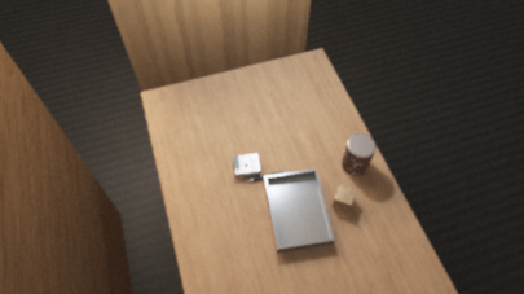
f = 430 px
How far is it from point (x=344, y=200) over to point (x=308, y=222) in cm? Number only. 10.8
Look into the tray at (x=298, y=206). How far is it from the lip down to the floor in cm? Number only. 2.4
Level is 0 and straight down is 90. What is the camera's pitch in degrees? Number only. 59
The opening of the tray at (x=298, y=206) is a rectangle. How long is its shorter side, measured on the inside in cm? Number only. 13.1
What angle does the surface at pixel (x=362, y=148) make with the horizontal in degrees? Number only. 2
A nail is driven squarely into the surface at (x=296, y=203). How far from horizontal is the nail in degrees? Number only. 90
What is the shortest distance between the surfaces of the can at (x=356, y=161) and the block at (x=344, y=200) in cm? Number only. 6.0
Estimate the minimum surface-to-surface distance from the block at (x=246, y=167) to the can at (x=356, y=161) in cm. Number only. 22.6
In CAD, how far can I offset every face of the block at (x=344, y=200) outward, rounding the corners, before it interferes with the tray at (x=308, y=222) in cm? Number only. 2.1
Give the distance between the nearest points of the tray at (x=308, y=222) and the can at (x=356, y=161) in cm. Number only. 7.7
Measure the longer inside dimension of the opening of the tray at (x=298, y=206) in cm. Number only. 18.8
